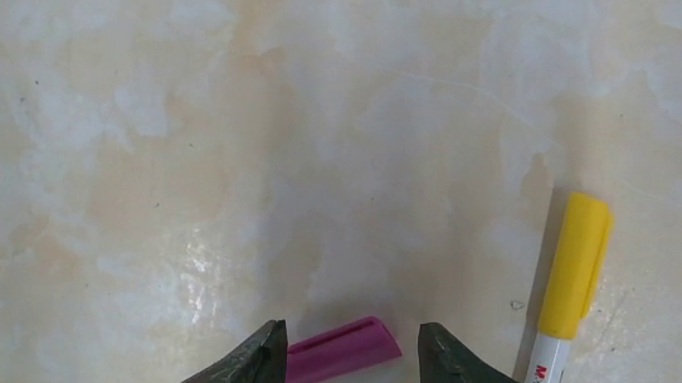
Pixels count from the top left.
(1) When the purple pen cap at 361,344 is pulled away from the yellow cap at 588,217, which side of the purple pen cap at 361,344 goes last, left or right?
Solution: right
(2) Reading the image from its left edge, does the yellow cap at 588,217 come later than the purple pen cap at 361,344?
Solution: yes
